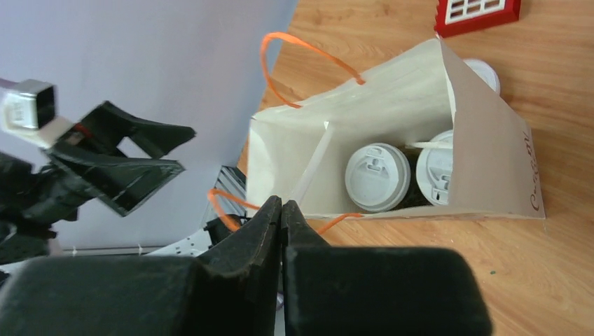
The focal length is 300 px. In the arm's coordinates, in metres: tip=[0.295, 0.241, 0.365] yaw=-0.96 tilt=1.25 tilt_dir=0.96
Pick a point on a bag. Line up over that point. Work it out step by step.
Bag: at (422, 94)
Spot straight below the gripper: (488, 220)
Offset right in the image ≈ 0.011 m, after correcting for the viewing angle (in raw pixels, the point is left of the landing spot)
Offset up in the image ≈ 0.107 m
Image right, in the arm's axes = (cos(yaw), sin(yaw)) = (cos(-0.96), sin(-0.96)) = (0.574, -0.819)
Image up, in the arm's axes = (-sin(yaw), cos(yaw)) = (0.819, 0.574)
Move = offset right × image right + offset up × image up = 0.011 × (0.574, -0.819) + 0.107 × (0.819, 0.574) = (0.094, 0.052) m
Target = tip + move = (0.295, 0.241) + (0.094, 0.052) = (0.389, 0.293) m
Length of the move = √(0.094² + 0.052²) = 0.107 m
Lined up before moving (within 0.02 m)? 0.107 ≥ 0.02, so no
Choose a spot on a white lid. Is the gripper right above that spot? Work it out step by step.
White lid: at (378, 167)
Spot straight below the gripper: (488, 220)
Offset right in the image ≈ -0.082 m
Offset up in the image ≈ 0.066 m
Image right, in the arm's axes = (cos(yaw), sin(yaw)) = (cos(-0.96), sin(-0.96)) = (0.574, -0.819)
Image up, in the arm's axes = (-sin(yaw), cos(yaw)) = (0.819, 0.574)
Move = offset right × image right + offset up × image up = -0.082 × (0.574, -0.819) + 0.066 × (0.819, 0.574) = (0.007, 0.105) m
Target = tip + move = (0.295, 0.241) + (0.007, 0.105) = (0.302, 0.346) m
Length of the move = √(0.007² + 0.105²) = 0.105 m
Lined up (within 0.02 m)? 0.105 ≥ 0.02, so no
